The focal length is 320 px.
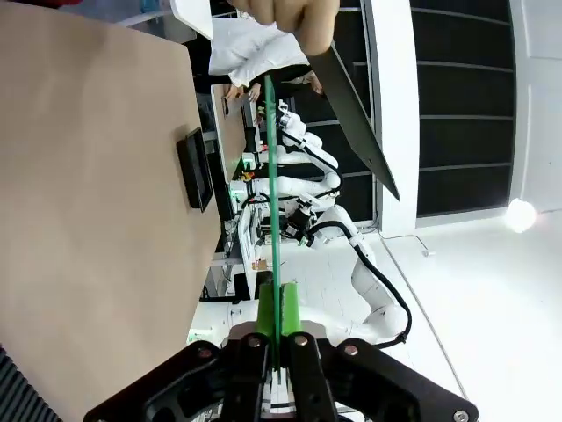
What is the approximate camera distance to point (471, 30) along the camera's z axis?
3.83m

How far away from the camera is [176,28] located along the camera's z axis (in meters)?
2.43

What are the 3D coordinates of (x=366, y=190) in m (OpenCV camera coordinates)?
(1.433, -0.424, 5.162)

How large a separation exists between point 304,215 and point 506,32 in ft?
18.38

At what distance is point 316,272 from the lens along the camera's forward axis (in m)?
4.70

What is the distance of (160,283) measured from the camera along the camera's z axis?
51.6 cm

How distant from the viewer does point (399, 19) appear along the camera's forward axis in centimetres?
371.7

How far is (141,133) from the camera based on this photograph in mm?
495

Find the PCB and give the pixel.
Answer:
(271, 193)

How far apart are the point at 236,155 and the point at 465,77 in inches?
166.19

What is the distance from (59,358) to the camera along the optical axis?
0.23 metres

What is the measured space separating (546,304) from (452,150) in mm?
2928

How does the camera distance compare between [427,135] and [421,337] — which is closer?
[421,337]

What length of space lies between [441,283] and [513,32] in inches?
176.24

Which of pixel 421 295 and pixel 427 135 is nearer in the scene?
pixel 421 295

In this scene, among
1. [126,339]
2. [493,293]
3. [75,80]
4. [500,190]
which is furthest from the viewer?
[500,190]

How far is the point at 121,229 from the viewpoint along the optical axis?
15.96 inches

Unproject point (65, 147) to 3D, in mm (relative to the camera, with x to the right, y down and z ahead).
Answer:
(-236, -75, 288)
